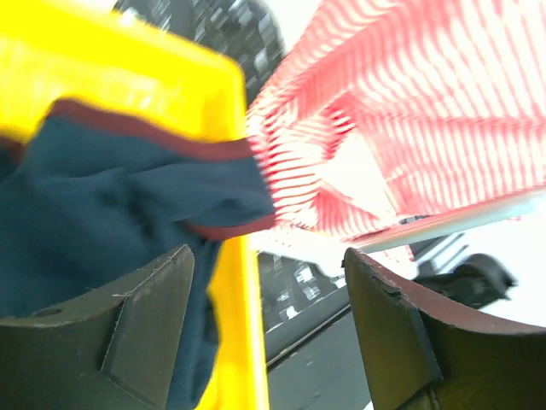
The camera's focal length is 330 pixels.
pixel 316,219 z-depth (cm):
39.7
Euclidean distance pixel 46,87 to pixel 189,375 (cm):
28.3
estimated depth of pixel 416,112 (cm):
31.5
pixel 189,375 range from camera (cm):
25.9
